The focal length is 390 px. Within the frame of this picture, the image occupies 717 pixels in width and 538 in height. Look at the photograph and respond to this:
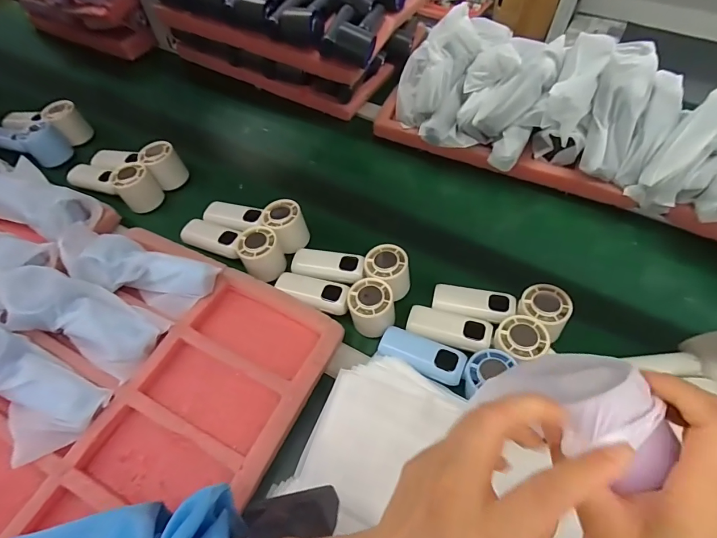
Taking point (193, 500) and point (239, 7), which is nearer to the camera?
point (193, 500)

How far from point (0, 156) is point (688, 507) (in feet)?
3.45

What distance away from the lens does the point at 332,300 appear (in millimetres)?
479

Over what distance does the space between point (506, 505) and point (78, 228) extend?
0.55 meters

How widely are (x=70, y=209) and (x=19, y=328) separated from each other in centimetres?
17.8

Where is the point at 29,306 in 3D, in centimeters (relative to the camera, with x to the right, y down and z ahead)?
(-35.0, 4.0, 41.5)

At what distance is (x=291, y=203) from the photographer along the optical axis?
1.763 feet

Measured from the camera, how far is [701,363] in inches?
16.92

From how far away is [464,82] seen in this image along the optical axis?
0.65 meters

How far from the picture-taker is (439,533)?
0.19 metres

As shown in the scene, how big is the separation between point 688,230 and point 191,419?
2.311ft

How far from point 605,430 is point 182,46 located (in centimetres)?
103.0

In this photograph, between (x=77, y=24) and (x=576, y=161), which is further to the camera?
(x=77, y=24)

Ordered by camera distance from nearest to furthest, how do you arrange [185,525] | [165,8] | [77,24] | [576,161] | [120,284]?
[185,525] < [120,284] < [576,161] < [165,8] < [77,24]

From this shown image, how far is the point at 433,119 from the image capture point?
0.62 m

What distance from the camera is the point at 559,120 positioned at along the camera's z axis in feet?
1.84

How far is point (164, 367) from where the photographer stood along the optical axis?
0.44 m

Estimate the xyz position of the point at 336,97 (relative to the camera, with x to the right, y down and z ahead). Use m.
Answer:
(-0.041, -0.313, 0.715)

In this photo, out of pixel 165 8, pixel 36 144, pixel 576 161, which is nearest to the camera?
pixel 576 161

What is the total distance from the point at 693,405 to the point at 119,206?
2.239ft

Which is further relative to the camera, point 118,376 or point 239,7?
point 239,7

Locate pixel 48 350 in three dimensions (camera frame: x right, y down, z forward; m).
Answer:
(-0.330, 0.087, 0.416)

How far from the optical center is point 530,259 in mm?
698
